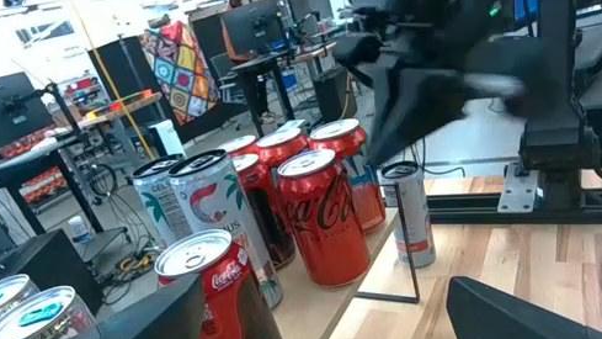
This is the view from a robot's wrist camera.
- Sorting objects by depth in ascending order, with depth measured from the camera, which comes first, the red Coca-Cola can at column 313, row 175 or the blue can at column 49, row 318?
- The blue can
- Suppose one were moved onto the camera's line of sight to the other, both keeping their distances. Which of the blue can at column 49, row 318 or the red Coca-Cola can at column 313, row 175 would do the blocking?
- The blue can
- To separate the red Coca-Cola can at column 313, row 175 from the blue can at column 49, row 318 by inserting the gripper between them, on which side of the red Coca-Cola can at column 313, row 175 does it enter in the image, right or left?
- Left
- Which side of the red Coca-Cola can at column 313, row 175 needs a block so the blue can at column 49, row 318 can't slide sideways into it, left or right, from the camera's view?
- Left
